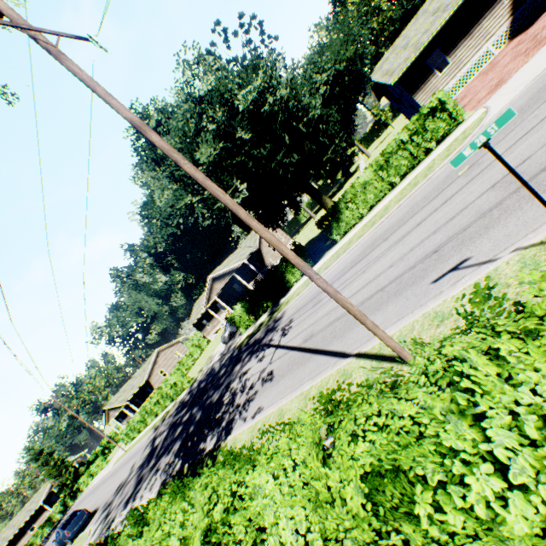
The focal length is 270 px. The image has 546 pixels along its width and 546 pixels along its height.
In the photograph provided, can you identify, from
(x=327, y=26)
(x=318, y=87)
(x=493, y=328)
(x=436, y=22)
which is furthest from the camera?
(x=327, y=26)

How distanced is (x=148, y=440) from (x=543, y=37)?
40490 millimetres

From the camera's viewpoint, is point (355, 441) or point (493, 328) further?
point (355, 441)

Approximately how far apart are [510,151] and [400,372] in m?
7.75

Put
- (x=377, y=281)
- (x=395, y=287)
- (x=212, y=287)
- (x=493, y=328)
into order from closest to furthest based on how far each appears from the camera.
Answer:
(x=493, y=328), (x=395, y=287), (x=377, y=281), (x=212, y=287)

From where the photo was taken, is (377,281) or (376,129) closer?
(377,281)

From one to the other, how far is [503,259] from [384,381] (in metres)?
4.10

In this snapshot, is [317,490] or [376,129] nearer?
[317,490]

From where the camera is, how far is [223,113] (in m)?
14.5

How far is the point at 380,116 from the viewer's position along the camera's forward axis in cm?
4388

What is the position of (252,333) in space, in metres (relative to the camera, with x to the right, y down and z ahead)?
(-1.64, 4.72, 21.41)

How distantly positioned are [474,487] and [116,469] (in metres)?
42.4

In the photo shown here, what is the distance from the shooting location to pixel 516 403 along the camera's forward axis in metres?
1.75

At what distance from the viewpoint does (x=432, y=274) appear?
7.07 metres

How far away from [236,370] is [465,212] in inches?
575

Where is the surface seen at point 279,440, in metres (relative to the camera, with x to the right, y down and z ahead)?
(0.08, 2.17, 3.54)

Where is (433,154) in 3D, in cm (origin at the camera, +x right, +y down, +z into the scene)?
(851, -626, 1445)

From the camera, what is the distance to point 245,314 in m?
23.8

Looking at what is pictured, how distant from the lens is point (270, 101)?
41.4ft

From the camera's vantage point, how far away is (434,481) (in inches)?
70.0

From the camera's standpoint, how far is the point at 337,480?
230 centimetres

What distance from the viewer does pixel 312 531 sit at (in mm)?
2578

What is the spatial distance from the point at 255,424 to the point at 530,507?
8.94 m
